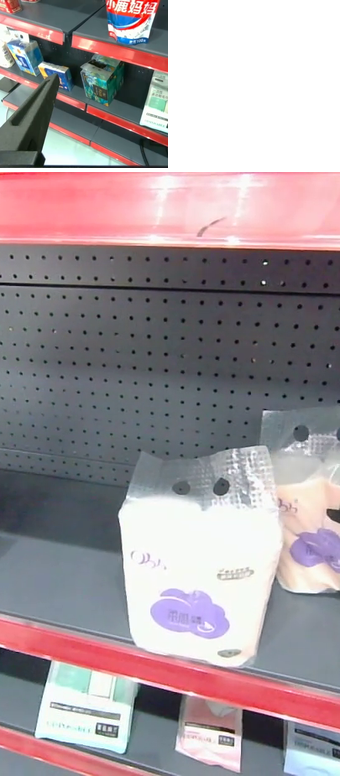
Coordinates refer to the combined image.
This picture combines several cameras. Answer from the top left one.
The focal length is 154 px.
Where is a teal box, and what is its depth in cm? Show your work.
Location: (102, 79)
Endpoints: (83, 84), (116, 82)
Size in the image = sqrt((116 - 83)^2 + (84 - 82)^2) = 33 px
Actual size ≈ 14.4 cm
Distance = focal length * actual size / size in the image = 154 * 14.4 / 33 = 67.2 cm
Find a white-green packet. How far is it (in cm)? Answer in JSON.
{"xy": [163, 105], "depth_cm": 66.5}
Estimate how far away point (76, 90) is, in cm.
79.7
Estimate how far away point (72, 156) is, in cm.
107.7
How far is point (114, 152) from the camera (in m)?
0.942
